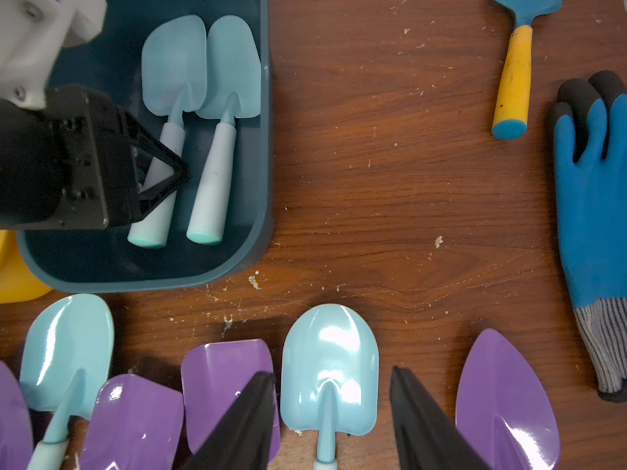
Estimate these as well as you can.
If detections are sorted by top-left-origin y in descending order, which comes first, the blue glove at x=620, y=175 or the separate purple shovel at x=505, y=422?
1) the separate purple shovel
2) the blue glove
Answer: 1
To widen the gap between the separate purple shovel at x=505, y=422 and the blue glove at x=620, y=175 by nudging only the blue glove at x=620, y=175, which side of the blue glove at x=620, y=175 do you touch, left or right, in the camera's view?
1) left
2) right
Answer: 1
Does a rightward nudge carry the separate purple shovel at x=505, y=422 toward the centre or away from the centre of the image?
1) away from the centre
2) toward the centre
Answer: 1
Which way, left or right, should the blue glove at x=620, y=175 be pushed, as seen from the camera, to bring it to the middle of the picture?
1) left
2) right
Answer: 1
